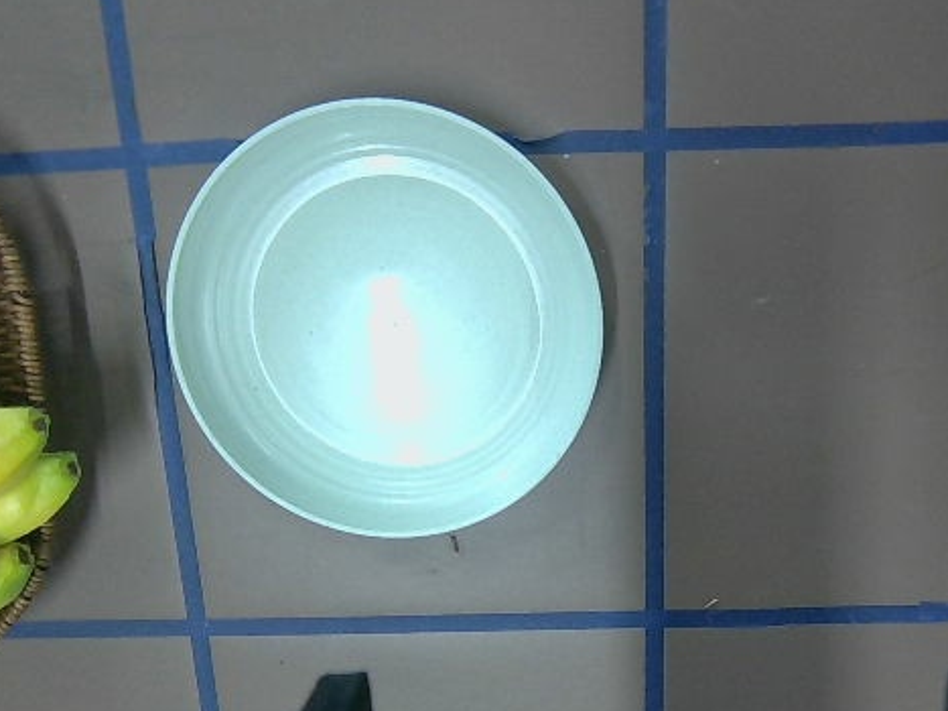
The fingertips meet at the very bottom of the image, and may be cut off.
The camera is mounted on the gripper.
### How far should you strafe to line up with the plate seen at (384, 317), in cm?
11.4 centimetres left

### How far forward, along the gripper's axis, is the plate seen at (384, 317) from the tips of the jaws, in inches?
11.7 inches

